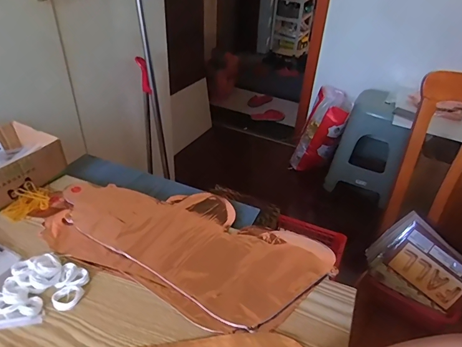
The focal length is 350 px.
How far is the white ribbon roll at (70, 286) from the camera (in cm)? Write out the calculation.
Edges: (79, 266), (59, 311)
Physical size ≈ 6.4 cm
Size in the image = √((79 − 59)² + (311 − 266)²) = 49 px
Distance from the camera = focal length × physical size / size in the image = 350 × 6.4 / 49 = 45.7 cm
